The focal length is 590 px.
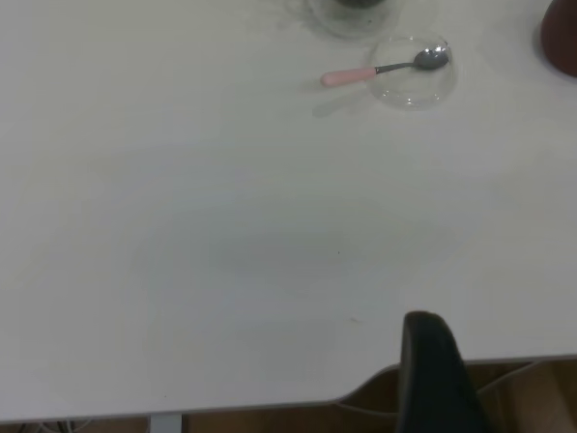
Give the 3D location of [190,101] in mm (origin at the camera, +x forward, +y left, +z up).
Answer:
(563, 92, 109)

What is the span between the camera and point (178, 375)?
45.7 cm

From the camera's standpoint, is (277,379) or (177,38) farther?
(177,38)

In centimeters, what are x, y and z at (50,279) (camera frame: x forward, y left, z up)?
(49.2, 19.4, -5.2)

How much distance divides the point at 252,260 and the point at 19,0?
14.84 inches

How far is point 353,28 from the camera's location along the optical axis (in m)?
0.593

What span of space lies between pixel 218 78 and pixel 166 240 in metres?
0.171

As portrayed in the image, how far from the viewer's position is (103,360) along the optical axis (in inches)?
18.26

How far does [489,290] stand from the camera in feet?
1.569

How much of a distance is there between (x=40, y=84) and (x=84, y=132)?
73 mm

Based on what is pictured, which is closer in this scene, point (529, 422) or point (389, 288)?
point (389, 288)

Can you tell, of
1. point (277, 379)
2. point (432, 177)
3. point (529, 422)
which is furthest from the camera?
point (529, 422)

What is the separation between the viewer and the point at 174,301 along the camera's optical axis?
1.580 feet

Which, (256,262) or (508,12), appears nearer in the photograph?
(256,262)

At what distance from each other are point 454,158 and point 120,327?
1.048 feet

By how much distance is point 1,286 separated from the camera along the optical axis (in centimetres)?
49.1

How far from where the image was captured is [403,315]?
1.546ft

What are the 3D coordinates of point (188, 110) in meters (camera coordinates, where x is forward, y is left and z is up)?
(0.558, 0.093, 0.099)

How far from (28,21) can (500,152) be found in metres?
0.477

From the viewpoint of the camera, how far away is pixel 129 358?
1.522 ft

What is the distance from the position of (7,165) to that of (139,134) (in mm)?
118

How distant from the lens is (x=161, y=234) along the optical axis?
50.6 cm

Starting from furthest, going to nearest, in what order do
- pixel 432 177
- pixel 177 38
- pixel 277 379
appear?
pixel 177 38 > pixel 432 177 > pixel 277 379
